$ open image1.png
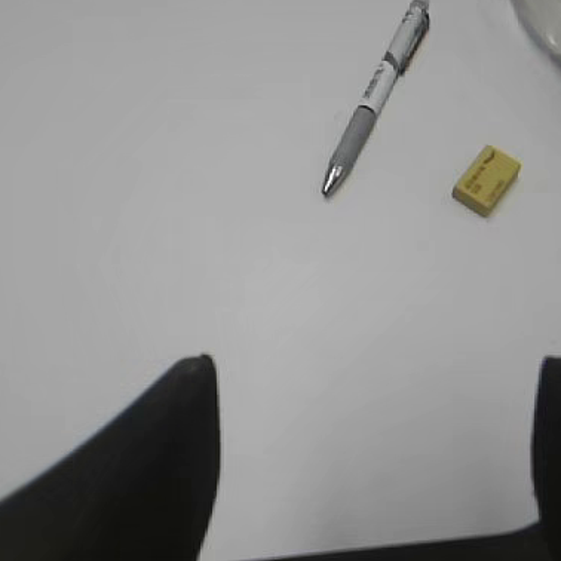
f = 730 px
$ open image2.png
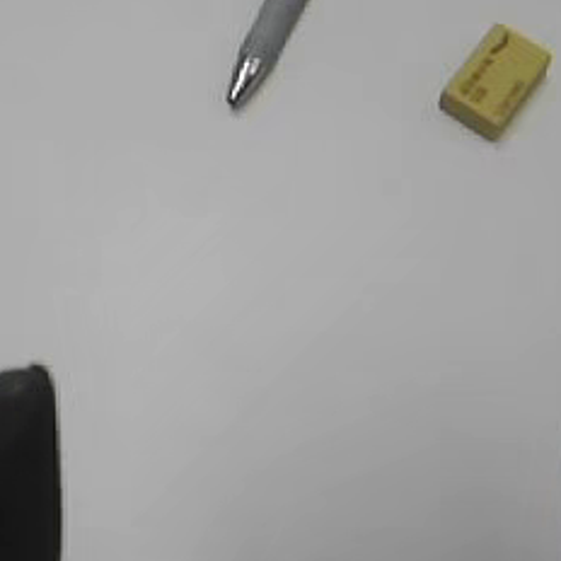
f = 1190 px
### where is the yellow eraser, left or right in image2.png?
Right.

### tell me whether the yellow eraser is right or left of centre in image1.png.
Right.

